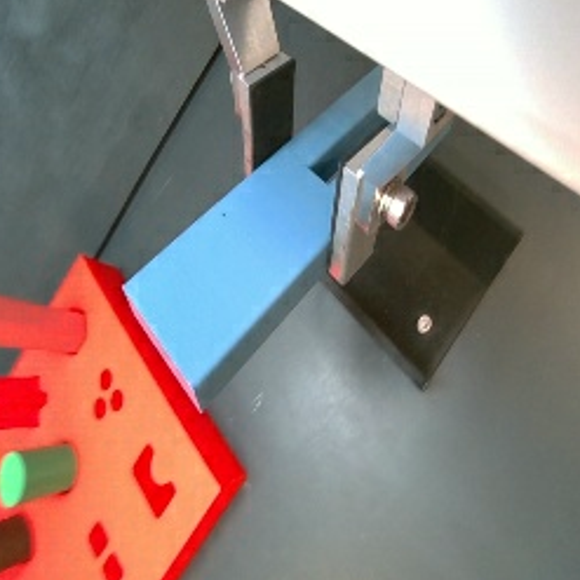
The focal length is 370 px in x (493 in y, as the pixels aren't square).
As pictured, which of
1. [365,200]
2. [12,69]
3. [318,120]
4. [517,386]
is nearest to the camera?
[365,200]

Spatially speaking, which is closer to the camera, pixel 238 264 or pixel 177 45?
pixel 238 264

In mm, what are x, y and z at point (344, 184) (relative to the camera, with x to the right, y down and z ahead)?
(17, -26, 120)

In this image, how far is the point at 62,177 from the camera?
0.38 meters

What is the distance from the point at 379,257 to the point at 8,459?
0.33 metres

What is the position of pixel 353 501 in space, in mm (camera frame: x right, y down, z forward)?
(51, 128, 298)

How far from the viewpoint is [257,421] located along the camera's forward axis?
0.33 metres

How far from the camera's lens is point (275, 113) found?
0.505 ft

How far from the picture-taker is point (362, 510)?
29.5 centimetres

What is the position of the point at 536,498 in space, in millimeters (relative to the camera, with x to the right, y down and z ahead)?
(173, 110, 259)

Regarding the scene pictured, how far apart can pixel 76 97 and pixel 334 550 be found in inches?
15.91

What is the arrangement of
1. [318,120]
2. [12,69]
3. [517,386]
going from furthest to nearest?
[12,69]
[517,386]
[318,120]

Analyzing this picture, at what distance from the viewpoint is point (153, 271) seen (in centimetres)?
13.1

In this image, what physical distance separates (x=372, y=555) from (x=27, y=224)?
0.42 m

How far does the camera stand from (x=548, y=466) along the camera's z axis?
0.26 meters

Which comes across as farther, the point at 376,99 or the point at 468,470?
the point at 468,470

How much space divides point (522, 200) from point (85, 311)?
0.39 metres

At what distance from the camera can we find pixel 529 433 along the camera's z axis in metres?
0.27

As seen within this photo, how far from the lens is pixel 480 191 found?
29.8cm

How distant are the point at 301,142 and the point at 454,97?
104 mm

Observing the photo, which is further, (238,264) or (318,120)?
(318,120)

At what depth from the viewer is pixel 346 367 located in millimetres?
314

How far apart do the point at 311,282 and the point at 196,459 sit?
0.647 ft
